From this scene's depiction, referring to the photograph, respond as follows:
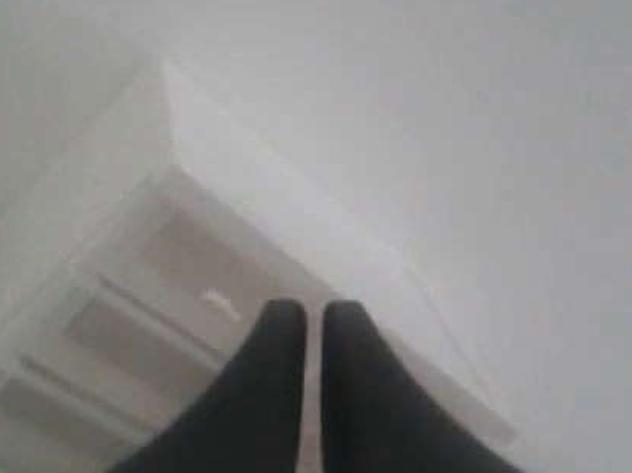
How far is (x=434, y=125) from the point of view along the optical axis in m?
0.71

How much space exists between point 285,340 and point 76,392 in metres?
0.44

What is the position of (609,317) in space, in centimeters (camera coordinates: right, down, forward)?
(33.1, 9.0, 86.3)

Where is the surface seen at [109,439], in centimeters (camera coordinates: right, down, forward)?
(-13.9, 13.7, 52.9)

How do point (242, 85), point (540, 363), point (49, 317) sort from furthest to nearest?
point (540, 363), point (242, 85), point (49, 317)

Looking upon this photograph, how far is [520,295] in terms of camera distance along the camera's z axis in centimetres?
83.0

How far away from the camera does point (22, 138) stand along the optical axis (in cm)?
65.3

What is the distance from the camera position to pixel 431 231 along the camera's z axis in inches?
30.43

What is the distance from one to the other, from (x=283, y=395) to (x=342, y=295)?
0.41 m

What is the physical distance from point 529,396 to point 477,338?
119 millimetres

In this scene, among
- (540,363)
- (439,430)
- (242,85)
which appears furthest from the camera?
(540,363)

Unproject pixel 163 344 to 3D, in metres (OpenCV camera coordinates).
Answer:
(-0.101, 0.072, 0.512)

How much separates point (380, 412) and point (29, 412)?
0.48 metres

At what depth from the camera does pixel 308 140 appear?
0.70m

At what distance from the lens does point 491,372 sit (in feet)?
2.89

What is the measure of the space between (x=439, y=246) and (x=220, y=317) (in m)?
0.34

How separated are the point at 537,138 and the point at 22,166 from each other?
18.84 inches

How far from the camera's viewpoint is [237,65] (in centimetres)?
65.1

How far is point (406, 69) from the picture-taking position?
67.7 centimetres

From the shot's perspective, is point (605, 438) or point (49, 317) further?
point (605, 438)

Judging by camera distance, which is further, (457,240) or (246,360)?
(457,240)

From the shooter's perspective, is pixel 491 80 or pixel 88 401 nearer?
pixel 88 401

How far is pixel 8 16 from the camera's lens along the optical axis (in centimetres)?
60.1
